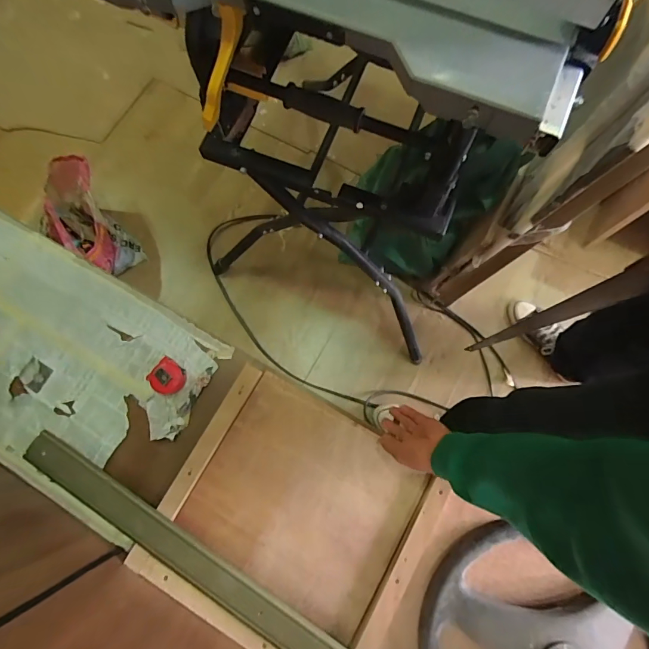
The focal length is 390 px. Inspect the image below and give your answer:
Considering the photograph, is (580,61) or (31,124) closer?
(580,61)

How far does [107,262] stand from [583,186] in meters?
1.168

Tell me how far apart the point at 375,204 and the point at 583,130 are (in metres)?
0.336

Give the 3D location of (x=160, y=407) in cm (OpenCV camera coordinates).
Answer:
(-31.8, 16.2, 76.4)

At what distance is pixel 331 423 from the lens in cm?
75.0

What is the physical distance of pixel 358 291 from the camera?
1.231m

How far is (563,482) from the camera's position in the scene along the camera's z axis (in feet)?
1.163

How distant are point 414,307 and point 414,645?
32.56 inches

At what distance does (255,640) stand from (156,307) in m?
0.621

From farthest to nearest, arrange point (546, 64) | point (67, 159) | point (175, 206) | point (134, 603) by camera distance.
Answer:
1. point (175, 206)
2. point (67, 159)
3. point (134, 603)
4. point (546, 64)

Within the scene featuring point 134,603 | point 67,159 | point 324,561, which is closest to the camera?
point 134,603

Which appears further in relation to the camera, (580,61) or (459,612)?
(459,612)

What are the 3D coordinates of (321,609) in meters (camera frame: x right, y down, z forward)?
(-0.005, 0.483, 0.666)

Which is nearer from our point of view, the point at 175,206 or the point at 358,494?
the point at 358,494

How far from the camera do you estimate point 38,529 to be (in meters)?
0.626

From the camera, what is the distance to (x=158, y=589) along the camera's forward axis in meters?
0.647

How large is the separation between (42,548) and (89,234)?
0.841 m

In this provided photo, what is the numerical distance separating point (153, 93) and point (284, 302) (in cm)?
87.1

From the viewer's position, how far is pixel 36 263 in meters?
0.818

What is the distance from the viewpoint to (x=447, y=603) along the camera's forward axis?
643 mm

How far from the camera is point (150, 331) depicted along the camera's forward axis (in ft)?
2.635

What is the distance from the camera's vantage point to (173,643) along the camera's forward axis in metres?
0.569

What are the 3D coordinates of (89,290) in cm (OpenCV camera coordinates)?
(-48.9, -7.0, 81.8)
